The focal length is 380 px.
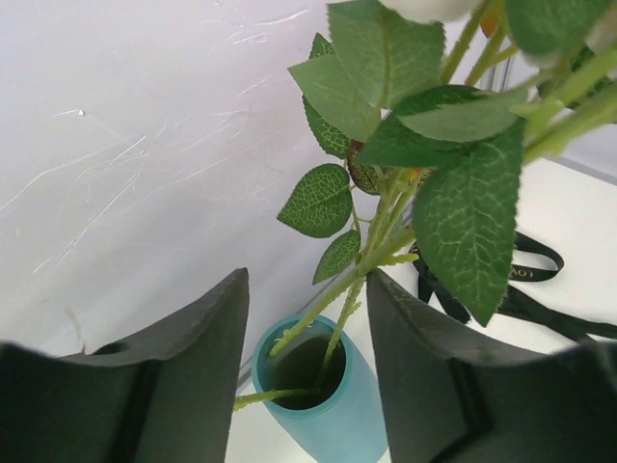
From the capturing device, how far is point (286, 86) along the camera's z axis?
13.07 inches

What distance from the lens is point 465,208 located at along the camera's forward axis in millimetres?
95

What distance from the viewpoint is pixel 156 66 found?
250 millimetres

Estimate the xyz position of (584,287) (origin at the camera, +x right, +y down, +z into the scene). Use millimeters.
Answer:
(330, 64, 451)

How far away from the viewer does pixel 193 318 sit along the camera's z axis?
0.095 meters

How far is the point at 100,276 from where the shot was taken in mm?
304

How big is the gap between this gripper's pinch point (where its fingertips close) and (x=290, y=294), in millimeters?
363

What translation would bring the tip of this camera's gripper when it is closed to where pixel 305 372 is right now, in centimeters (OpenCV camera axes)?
(-0.4, 9.5, 15.8)

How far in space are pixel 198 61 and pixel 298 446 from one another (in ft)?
1.282

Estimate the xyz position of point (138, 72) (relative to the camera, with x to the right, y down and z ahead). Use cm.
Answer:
(-11.4, -10.6, 24.5)

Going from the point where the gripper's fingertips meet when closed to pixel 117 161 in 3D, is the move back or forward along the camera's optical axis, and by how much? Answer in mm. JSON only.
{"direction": "forward", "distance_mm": 116}

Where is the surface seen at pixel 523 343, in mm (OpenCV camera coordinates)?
(242, 125, 427)

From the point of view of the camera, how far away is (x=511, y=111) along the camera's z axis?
3.53 inches

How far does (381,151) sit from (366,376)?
214 mm

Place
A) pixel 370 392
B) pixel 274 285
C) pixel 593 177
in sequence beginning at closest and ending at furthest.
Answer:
pixel 370 392, pixel 274 285, pixel 593 177

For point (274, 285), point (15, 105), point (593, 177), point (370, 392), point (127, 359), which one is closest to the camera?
point (127, 359)

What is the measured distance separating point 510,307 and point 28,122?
0.491 metres

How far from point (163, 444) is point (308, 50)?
1.077 ft

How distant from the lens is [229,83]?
29.3 cm

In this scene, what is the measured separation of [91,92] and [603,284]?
1.823 ft

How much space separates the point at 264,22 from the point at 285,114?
3.15 inches

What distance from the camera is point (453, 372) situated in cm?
6.3

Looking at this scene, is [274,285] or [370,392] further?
[274,285]

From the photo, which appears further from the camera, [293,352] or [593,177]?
[593,177]

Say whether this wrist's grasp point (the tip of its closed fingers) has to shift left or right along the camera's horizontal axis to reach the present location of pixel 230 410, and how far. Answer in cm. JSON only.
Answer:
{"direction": "left", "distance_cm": 2.4}

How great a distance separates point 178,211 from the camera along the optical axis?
323 mm

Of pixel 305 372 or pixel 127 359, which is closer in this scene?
pixel 127 359
